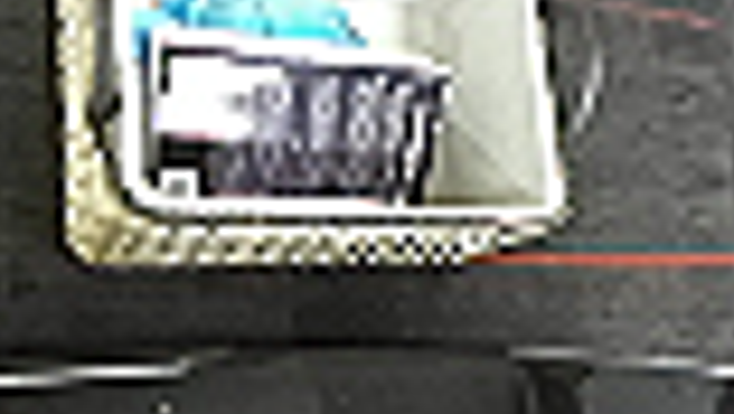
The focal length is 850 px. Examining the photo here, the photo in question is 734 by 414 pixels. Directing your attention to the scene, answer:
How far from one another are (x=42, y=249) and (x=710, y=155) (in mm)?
814

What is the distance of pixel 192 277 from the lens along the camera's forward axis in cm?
75.7

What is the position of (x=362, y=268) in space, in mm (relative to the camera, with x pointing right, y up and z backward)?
(-4, -61, -832)

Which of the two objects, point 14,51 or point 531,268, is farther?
point 531,268

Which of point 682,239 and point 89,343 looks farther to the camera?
point 682,239

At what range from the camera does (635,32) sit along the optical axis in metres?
1.074

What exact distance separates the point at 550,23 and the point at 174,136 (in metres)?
0.534

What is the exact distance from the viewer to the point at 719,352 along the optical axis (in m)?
1.009

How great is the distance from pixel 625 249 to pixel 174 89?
1.893 ft

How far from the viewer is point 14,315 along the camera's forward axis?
26.96 inches

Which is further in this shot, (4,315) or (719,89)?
(719,89)

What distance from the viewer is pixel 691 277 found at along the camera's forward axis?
102.0 centimetres

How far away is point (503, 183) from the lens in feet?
2.582

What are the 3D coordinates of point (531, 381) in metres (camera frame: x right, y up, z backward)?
(0.122, -0.129, -0.608)

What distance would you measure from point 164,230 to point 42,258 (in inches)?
6.12

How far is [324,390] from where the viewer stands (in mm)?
544

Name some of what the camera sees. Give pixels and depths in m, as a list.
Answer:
- basket (315,61): 0.696 m

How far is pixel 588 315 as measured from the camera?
36.95 inches
